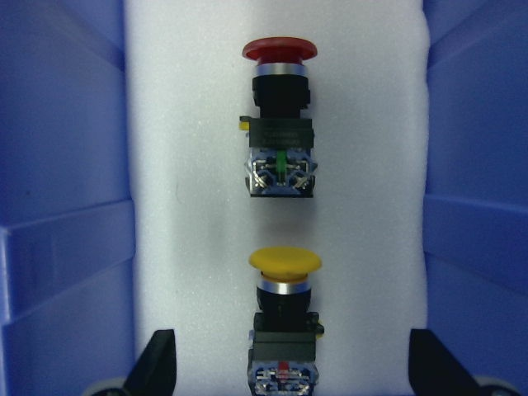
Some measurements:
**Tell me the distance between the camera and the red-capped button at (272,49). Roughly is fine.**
19 cm.

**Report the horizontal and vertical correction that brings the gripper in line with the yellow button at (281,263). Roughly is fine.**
Left 0 cm and up 2 cm.

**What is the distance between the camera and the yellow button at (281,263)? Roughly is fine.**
19 cm.

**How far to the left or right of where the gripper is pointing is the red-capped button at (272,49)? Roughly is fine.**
Left 1 cm.

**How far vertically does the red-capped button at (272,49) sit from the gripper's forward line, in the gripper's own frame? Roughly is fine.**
Up 13 cm.

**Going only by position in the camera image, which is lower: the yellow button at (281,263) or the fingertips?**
The fingertips.

